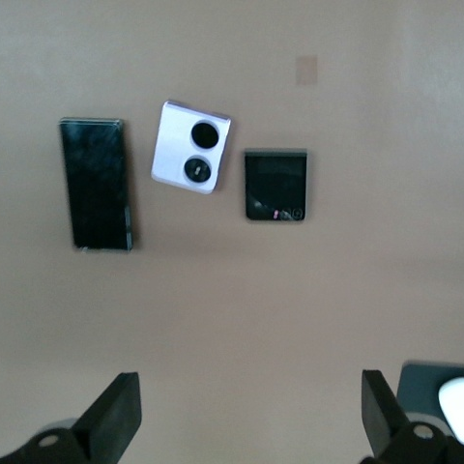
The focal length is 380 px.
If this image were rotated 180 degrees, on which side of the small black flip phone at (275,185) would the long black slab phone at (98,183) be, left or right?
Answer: right
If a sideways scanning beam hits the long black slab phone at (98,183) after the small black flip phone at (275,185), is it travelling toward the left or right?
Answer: left
